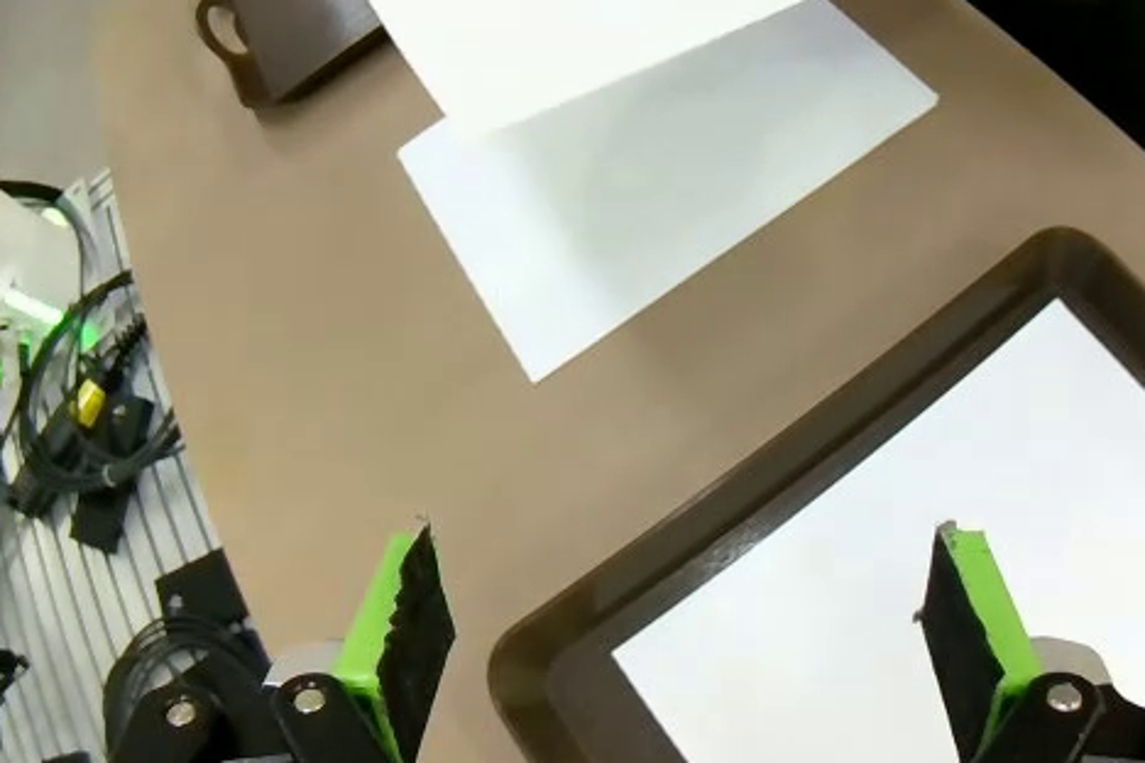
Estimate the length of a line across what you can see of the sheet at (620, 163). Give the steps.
Real size ≈ 29.7 cm
Opposite edges: (463, 268), (844, 14)
Size in the image = √((844 - 463)² + (268 - 14)²) = 458 px
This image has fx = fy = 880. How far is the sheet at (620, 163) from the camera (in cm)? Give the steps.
Distance = focal length × real size / size in the image = 880 × 29.7 / 458 = 57.1 cm
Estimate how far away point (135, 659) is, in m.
0.606
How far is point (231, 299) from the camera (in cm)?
56.8
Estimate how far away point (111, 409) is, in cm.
71.2
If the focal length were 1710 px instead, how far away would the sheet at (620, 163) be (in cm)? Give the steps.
Distance = focal length × real size / size in the image = 1710 × 29.7 / 458 = 110.9 cm
